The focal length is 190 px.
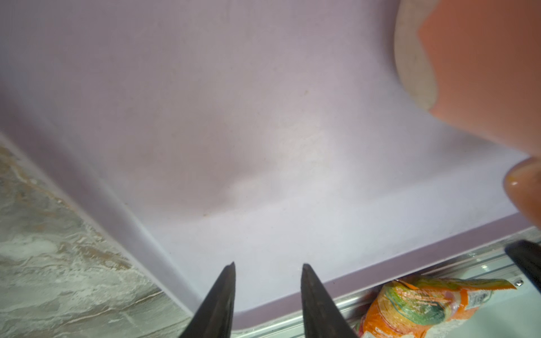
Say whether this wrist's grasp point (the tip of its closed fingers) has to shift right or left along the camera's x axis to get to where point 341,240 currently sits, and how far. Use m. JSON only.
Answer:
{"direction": "right", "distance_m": 0.058}

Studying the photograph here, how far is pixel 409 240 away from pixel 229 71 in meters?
0.188

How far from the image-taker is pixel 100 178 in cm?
9.6

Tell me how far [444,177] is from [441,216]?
4.1 cm

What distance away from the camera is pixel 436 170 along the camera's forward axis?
0.130 meters

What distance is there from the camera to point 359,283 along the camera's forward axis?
0.548ft

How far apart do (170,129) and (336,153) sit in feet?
0.292

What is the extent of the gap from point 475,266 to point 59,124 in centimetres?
36.9

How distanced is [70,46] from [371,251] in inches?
8.57

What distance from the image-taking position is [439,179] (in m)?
0.135

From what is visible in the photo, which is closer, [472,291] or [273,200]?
[273,200]

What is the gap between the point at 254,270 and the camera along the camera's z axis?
0.150 m

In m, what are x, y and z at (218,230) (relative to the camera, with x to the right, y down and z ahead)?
(-0.033, 0.040, 0.124)

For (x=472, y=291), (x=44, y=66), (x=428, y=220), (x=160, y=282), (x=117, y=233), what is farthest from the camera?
(x=472, y=291)

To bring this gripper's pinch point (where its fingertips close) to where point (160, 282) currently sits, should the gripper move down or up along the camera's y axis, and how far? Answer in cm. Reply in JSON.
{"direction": "down", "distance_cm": 1.9}

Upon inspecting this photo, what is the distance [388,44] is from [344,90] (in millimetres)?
26

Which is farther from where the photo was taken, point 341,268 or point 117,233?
point 341,268

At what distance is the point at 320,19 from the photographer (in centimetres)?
7.9

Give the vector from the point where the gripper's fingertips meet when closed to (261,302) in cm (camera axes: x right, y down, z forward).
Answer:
(-0.6, 6.6, 7.9)

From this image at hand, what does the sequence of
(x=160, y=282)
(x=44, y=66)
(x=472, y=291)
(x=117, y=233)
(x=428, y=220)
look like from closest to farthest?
(x=44, y=66), (x=117, y=233), (x=160, y=282), (x=428, y=220), (x=472, y=291)

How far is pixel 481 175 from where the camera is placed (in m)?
0.139

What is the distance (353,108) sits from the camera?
100mm

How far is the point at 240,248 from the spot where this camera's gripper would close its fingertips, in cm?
4.6

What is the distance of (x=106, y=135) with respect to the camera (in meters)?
0.087

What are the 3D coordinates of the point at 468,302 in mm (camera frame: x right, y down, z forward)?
(188, 120, 178)

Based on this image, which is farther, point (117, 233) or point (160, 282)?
point (160, 282)

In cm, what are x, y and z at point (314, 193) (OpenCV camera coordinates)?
(3.0, 1.7, 12.3)
